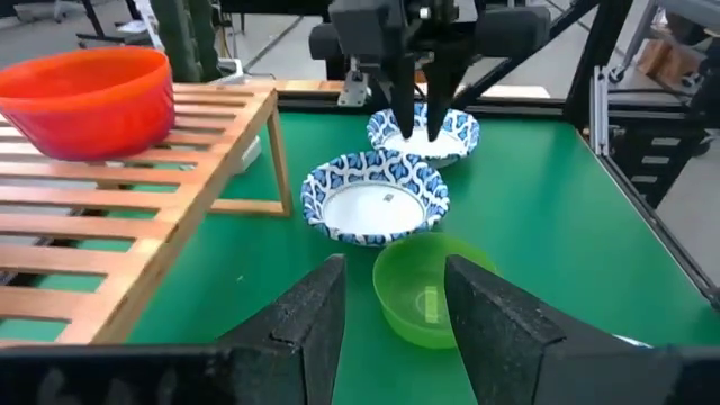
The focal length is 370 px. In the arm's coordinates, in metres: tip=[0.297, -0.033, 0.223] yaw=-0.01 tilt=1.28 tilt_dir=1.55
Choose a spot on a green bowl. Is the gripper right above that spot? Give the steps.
Green bowl: pixel (433, 286)
Spot straight below the gripper: below the image
Error right in the image ≈ 0.069 m
Error up in the image ≈ 0.189 m
Image right, in the arm's axes = (cos(yaw), sin(yaw)) = (cos(-0.01), sin(-0.01)) = (1.000, -0.010)
Image up, in the arm's axes = (-sin(yaw), cos(yaw)) = (0.010, 1.000)
Move = error right × image right + error up × image up = 0.069 × (1.000, -0.010) + 0.189 × (0.010, 1.000) = (0.071, 0.188) m
New position = tip + move = (0.297, -0.033) + (0.071, 0.188) = (0.368, 0.155) m
Distance to move = √(0.071² + 0.188²) = 0.201 m
Lined up (within 0.02 m)? 0.201 ≥ 0.02, so no
